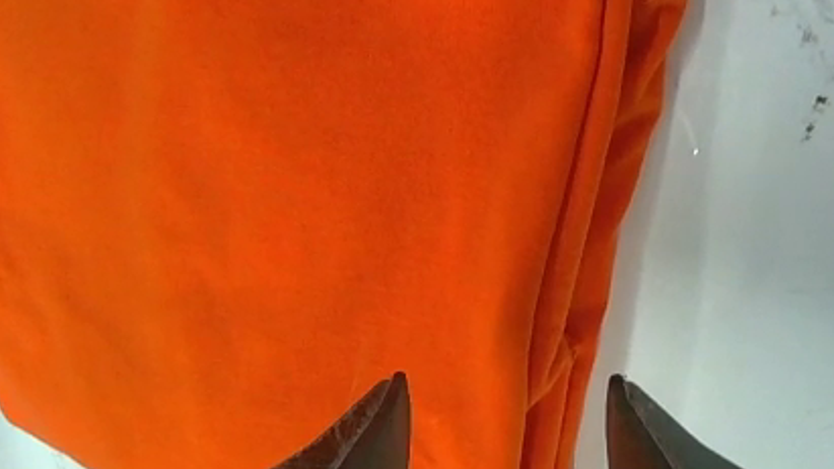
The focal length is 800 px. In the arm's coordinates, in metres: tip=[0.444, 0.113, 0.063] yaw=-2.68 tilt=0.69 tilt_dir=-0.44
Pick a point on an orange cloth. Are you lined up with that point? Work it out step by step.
Orange cloth: at (301, 94)
Where the gripper would land if it went straight down: (566, 345)
Offset right in the picture ≈ -0.062 m
Offset up in the picture ≈ 0.052 m
Picture right, in the arm's axes = (cos(yaw), sin(yaw)) = (cos(-2.68), sin(-2.68)) = (-0.895, -0.445)
Picture up, in the arm's axes = (-sin(yaw), cos(yaw)) = (0.445, -0.895)
Move = offset right × picture right + offset up × picture up = -0.062 × (-0.895, -0.445) + 0.052 × (0.445, -0.895) = (0.079, -0.019) m
New position = tip + move = (0.444, 0.113) + (0.079, -0.019) = (0.523, 0.094) m
Length of the move = √(0.079² + (-0.019)²) = 0.081 m
Lined up (within 0.02 m)? 0.081 ≥ 0.02, so no
